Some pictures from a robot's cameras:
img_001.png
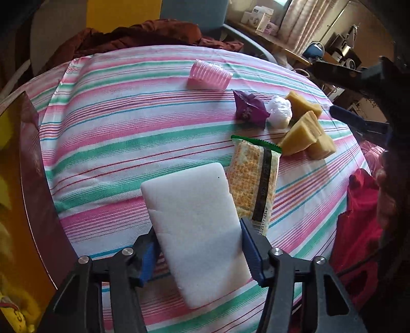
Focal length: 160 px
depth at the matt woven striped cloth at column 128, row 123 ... 158 mm.
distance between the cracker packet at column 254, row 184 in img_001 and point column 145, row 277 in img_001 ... 115 mm.
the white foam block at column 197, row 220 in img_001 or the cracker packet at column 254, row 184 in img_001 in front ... The white foam block.
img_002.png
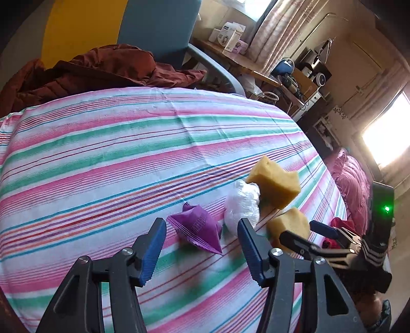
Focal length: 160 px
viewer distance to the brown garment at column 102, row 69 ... 244 mm.
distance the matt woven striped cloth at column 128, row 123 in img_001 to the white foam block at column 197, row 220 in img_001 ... 136 mm.
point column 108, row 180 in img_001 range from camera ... 127 mm.
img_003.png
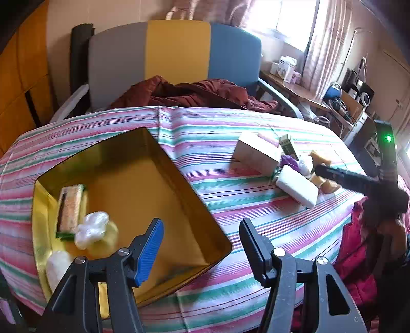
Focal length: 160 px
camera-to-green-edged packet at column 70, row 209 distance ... 199 mm.
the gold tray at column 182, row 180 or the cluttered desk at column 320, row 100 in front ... The gold tray.
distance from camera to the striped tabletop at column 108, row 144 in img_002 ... 174 mm.
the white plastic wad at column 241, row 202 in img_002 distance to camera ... 175 mm.
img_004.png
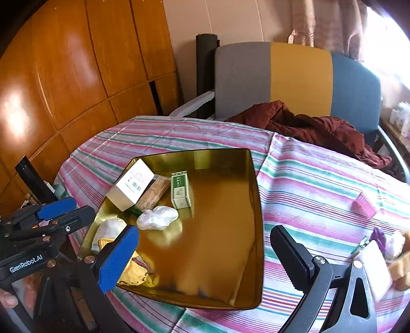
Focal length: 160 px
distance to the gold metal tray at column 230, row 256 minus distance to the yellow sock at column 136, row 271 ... 42 mm.
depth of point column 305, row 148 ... 359 mm.
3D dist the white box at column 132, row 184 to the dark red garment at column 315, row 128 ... 577 mm.
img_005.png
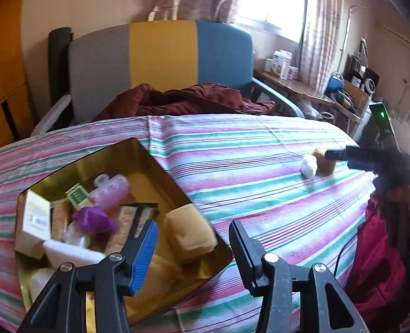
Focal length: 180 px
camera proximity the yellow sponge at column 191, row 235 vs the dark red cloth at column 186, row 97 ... The yellow sponge.
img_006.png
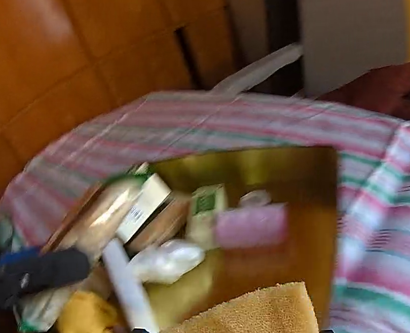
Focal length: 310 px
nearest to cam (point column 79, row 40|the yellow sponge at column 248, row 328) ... The yellow sponge at column 248, row 328.
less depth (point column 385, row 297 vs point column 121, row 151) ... Point column 385, row 297.
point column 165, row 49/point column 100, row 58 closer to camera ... Point column 100, row 58.
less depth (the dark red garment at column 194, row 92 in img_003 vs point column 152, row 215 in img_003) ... Point column 152, row 215 in img_003.
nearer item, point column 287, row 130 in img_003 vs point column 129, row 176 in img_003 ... Point column 129, row 176 in img_003.
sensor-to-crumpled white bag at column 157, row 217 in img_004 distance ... 233 mm.
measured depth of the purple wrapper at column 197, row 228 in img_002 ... 130 mm.
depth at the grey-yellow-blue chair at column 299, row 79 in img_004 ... 624 mm.
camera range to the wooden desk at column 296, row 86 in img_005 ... 1109 mm.
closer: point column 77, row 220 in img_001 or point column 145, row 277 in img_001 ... Point column 145, row 277 in img_001.
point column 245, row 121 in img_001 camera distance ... 208 mm.
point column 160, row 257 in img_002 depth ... 138 mm.
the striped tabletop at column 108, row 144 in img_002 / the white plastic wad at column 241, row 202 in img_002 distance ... 181 mm.
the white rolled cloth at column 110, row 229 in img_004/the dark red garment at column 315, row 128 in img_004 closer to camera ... The white rolled cloth.
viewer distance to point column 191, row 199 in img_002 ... 187 mm.
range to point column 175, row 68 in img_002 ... 703 mm.
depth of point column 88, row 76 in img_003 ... 625 mm.
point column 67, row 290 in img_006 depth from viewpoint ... 160 mm.
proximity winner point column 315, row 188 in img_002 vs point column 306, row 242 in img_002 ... Point column 306, row 242 in img_002.
